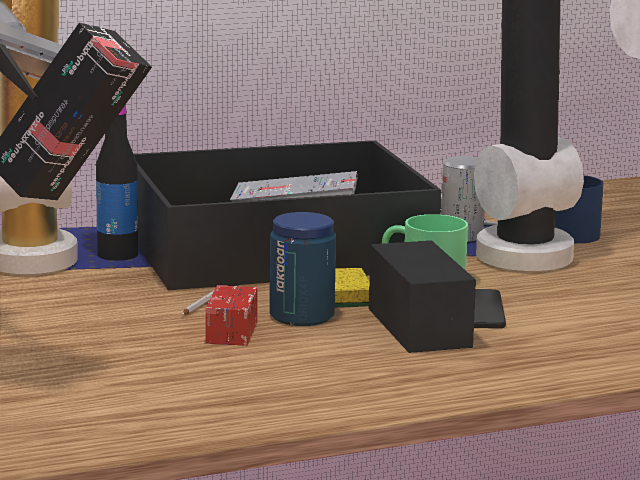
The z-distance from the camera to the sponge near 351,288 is 8 ft.
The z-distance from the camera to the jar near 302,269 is 8 ft.
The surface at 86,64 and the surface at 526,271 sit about 3 ft from each other.
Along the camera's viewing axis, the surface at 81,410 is 7 ft out.
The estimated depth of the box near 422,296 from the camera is 8 ft.
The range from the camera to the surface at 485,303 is 8 ft.
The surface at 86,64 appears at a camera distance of 7 ft.
